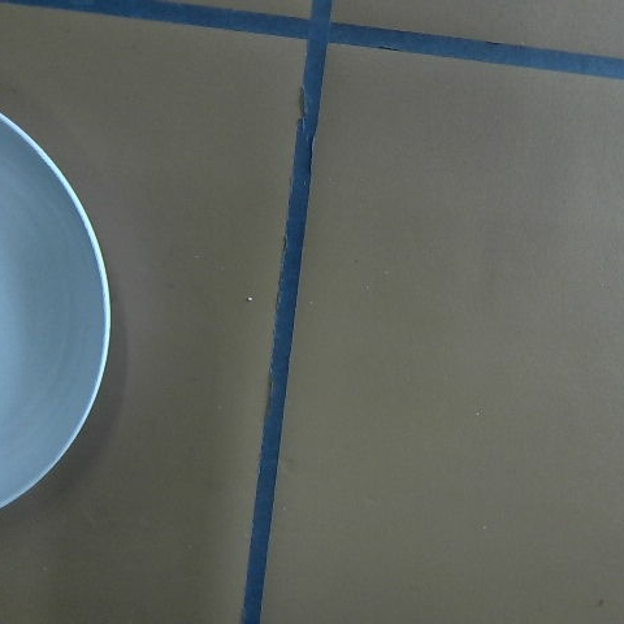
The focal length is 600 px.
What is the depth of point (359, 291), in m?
0.319
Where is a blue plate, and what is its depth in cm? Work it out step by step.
Pixel: (17, 317)
Endpoints: (16, 126), (16, 497)
Size in the image = 497 − 126 = 371 px
Physical size ≈ 18.2 cm
Distance = focal length × physical size / size in the image = 600 × 18.2 / 371 = 29.4 cm
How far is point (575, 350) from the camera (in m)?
0.324
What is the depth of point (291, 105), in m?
0.307
